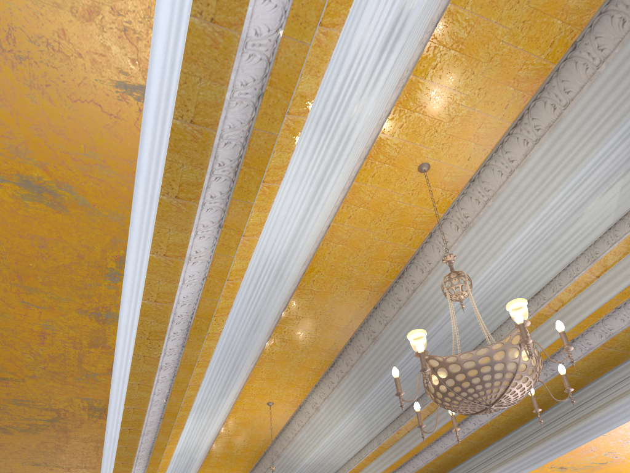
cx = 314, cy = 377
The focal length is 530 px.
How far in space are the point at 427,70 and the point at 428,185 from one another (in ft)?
3.06

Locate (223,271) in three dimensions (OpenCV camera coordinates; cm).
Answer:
(-58, -68, 336)

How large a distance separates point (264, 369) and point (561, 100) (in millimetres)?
4097

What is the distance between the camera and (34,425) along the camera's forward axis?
11.7ft

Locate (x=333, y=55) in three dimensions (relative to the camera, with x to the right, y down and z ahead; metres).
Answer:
(0.08, -1.51, 2.46)

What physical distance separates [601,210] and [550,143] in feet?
2.04

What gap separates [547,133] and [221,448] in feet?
20.9

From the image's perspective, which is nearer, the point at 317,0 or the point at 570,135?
the point at 317,0

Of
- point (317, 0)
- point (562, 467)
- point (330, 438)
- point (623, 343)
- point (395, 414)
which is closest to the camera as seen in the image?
point (317, 0)

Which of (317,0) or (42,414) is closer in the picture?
(317,0)

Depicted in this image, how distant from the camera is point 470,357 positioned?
9.37 feet

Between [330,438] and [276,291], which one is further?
[330,438]

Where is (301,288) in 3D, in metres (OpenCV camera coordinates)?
(-0.13, -0.88, 5.17)

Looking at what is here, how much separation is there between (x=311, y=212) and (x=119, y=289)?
1721mm

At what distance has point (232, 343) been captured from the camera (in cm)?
500

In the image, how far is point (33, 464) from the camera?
4.10 metres

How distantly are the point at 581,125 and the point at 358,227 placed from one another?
5.85 ft

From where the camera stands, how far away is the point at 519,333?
112 inches

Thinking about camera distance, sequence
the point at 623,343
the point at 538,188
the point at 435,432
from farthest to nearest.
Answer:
the point at 435,432
the point at 623,343
the point at 538,188

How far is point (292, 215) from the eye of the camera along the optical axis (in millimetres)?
3712

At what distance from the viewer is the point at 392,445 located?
663cm

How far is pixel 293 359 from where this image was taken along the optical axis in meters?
6.30

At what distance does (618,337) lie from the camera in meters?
4.27
